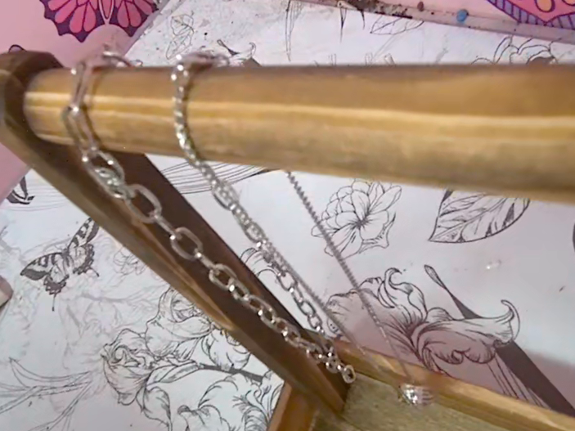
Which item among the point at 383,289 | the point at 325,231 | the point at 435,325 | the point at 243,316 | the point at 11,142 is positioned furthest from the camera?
the point at 325,231

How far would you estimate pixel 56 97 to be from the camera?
0.122 m

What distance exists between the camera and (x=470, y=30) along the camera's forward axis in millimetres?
418

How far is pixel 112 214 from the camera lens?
16.1 cm

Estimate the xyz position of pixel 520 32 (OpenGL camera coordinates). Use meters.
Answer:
(0.176, 0.131, -0.420)

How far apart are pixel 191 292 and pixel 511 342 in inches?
7.40

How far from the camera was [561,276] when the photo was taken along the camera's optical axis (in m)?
0.307

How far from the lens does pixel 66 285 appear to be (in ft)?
1.500

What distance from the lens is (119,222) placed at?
6.45 inches

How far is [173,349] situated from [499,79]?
34.3 cm

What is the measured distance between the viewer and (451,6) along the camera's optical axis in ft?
1.496

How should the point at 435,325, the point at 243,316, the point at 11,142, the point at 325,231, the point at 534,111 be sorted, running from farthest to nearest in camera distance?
1. the point at 325,231
2. the point at 435,325
3. the point at 243,316
4. the point at 11,142
5. the point at 534,111

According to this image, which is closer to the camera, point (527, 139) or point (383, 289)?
point (527, 139)

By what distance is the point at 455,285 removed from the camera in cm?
32.8

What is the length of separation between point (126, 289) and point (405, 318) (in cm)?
21.8

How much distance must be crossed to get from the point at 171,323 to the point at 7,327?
16.7 cm

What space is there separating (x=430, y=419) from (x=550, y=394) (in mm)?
59

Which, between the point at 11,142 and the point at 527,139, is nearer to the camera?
the point at 527,139

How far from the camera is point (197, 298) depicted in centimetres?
20.2

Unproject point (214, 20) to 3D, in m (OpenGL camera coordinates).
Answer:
(-0.077, 0.190, -0.561)

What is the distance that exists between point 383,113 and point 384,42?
391mm

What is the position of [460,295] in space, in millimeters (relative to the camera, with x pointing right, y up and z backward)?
(98, -42, -323)

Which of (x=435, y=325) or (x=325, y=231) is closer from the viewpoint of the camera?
(x=435, y=325)
